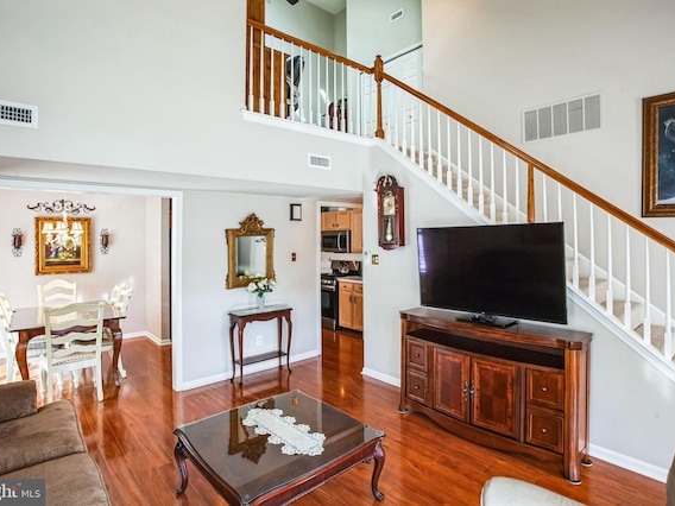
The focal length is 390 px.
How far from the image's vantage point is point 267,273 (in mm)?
5167

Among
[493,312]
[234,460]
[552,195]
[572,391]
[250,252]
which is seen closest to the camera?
[234,460]

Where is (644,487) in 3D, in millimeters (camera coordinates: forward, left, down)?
(2546, -2045, 1563)

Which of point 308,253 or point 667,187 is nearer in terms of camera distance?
point 667,187

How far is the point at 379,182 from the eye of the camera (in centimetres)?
434

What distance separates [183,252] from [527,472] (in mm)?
3890

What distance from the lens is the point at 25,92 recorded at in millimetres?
2609

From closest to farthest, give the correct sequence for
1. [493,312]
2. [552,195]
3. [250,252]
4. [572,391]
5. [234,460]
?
[234,460] < [572,391] < [493,312] < [552,195] < [250,252]

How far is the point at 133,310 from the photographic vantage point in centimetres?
675

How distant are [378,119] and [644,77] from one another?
102 inches

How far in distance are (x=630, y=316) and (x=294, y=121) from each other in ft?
10.9

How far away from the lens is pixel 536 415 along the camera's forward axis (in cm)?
282

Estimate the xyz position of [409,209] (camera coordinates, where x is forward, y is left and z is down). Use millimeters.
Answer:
(4192, -781, -470)

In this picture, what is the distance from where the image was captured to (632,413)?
2.71 metres

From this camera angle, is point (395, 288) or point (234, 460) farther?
point (395, 288)

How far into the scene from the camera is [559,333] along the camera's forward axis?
2933 millimetres

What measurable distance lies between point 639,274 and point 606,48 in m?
2.25

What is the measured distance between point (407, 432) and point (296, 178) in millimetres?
2639

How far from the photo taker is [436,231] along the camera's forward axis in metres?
3.58

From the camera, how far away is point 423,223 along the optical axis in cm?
406

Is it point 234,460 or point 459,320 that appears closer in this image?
point 234,460

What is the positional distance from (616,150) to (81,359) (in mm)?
5805

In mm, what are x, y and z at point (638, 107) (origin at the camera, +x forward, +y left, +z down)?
(3580, -2818, -1361)
